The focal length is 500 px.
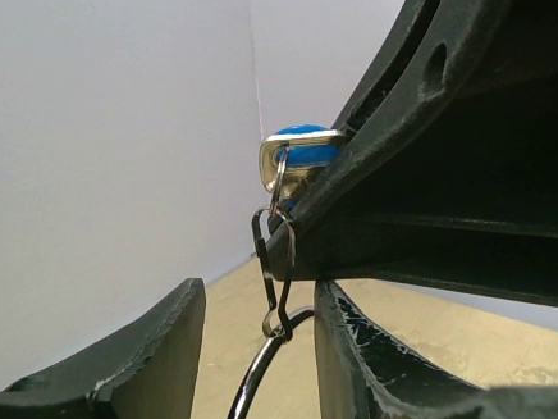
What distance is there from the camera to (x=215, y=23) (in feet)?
2.55

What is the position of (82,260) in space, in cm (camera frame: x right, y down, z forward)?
(-26.3, 6.8, 66.8)

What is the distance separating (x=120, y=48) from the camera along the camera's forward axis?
0.66m

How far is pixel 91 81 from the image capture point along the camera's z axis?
2.089ft

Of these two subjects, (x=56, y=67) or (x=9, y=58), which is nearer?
(x=9, y=58)

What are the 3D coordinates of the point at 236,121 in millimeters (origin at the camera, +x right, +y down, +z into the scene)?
(-73, -150, 847)

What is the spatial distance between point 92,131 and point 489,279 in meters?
0.62

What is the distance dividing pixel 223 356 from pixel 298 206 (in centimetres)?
55.3

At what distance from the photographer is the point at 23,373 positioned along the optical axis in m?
0.63

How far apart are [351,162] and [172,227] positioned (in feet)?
2.28

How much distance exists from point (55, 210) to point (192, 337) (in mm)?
569

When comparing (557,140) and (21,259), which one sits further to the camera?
(21,259)

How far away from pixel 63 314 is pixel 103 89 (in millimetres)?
301

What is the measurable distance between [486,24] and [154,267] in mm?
736

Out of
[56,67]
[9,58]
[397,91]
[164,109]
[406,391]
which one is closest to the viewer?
[406,391]

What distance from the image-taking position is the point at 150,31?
2.261ft

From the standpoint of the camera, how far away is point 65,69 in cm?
60.8

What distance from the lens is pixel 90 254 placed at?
0.68 m

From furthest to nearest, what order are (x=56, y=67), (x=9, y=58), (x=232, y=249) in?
(x=232, y=249), (x=56, y=67), (x=9, y=58)

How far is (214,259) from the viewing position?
858 mm

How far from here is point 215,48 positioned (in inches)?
30.92

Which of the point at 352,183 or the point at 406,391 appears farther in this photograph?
the point at 352,183

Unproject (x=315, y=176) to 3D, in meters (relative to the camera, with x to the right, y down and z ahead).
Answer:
(0.009, -0.008, 0.124)
